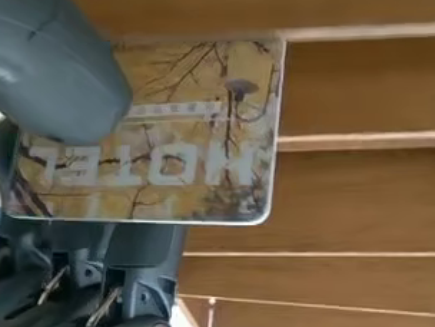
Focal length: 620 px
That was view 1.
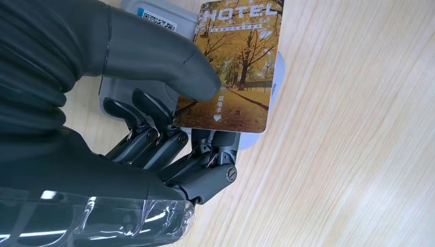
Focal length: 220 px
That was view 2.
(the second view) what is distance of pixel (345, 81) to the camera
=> 21.2 cm
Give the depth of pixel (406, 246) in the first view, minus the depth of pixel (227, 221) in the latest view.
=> -6.4 cm
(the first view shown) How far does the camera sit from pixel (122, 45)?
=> 12.7 cm
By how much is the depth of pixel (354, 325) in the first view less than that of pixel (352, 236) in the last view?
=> 6.7 cm
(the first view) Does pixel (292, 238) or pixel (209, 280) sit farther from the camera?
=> pixel (209, 280)
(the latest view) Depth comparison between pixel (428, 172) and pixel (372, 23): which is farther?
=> pixel (428, 172)
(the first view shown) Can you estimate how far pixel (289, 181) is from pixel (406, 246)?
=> 3.6 cm
